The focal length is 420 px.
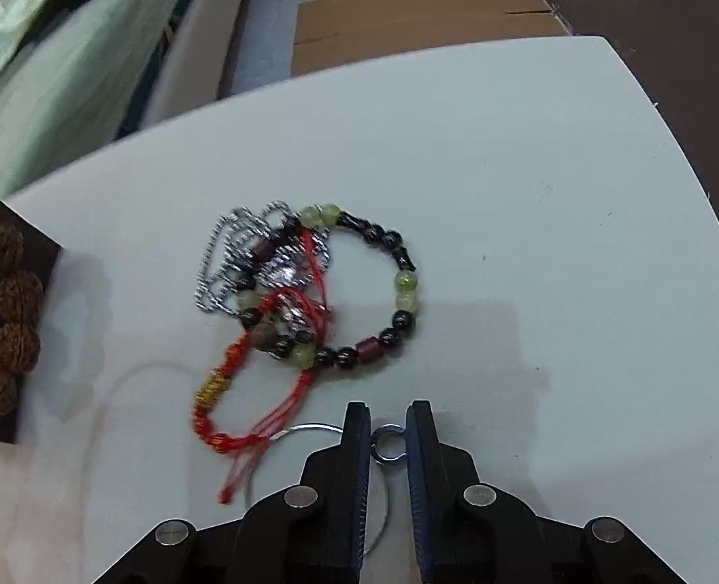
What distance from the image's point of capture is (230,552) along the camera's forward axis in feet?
0.212

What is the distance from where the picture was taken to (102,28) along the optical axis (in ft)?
1.271

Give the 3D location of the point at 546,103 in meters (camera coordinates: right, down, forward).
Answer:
(0.083, -0.087, 0.164)

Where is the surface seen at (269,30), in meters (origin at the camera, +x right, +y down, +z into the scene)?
(-0.260, -0.727, 0.987)

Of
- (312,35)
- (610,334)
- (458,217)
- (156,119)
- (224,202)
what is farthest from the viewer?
(312,35)

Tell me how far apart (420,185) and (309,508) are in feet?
0.415

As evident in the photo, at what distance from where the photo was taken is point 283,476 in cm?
13.1

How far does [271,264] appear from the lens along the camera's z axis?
158mm

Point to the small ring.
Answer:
[388, 447]

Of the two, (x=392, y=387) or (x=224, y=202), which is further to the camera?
(x=224, y=202)

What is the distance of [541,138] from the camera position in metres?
0.157

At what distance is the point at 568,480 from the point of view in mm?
110

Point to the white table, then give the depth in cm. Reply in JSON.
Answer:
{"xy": [514, 148], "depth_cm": 15.9}

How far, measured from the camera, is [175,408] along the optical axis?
149 millimetres

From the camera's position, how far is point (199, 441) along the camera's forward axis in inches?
5.58

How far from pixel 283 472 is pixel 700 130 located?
27.13 inches

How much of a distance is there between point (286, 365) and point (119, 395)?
81 mm

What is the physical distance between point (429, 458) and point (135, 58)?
2.026 feet
